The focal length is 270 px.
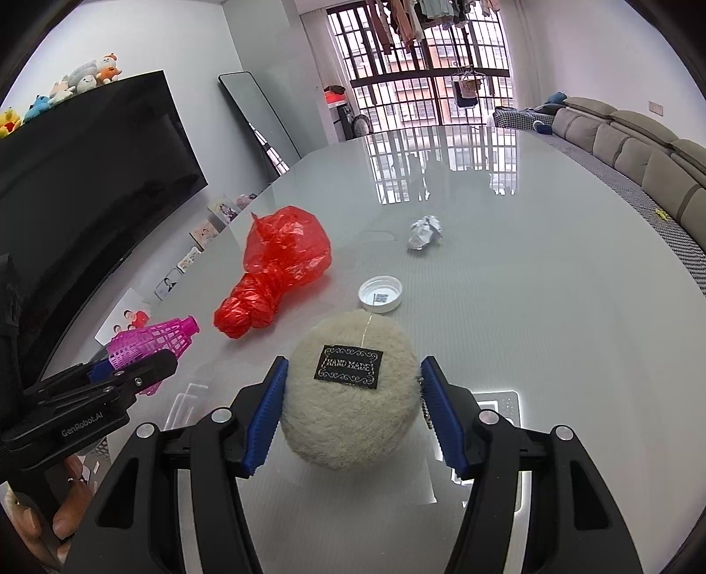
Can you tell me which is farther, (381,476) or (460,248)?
(460,248)

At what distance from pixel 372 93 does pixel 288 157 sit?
7.213 feet

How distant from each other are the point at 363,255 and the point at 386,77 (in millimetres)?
3882

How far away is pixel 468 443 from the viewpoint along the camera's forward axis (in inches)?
2.52

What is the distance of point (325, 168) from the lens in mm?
678

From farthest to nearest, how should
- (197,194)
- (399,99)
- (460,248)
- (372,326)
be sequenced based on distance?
1. (399,99)
2. (197,194)
3. (460,248)
4. (372,326)

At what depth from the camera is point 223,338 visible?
0.889 ft

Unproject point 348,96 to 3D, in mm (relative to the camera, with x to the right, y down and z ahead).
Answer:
(-66, -2597, 2723)

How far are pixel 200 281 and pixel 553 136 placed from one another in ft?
9.902

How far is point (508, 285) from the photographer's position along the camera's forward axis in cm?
22.5

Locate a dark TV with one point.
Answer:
(88, 177)

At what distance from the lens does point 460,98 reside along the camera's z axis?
244.2 centimetres

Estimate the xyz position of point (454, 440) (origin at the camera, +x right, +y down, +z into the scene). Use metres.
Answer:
(0.030, 0.041, 0.068)

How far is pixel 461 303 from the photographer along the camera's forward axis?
0.739 feet

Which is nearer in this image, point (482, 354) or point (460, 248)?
point (482, 354)

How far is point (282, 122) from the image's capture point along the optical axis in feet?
6.105

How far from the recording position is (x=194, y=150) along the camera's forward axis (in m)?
1.245

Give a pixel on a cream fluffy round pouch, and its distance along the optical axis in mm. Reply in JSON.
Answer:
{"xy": [349, 398], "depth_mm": 93}

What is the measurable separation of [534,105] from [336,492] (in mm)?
4227
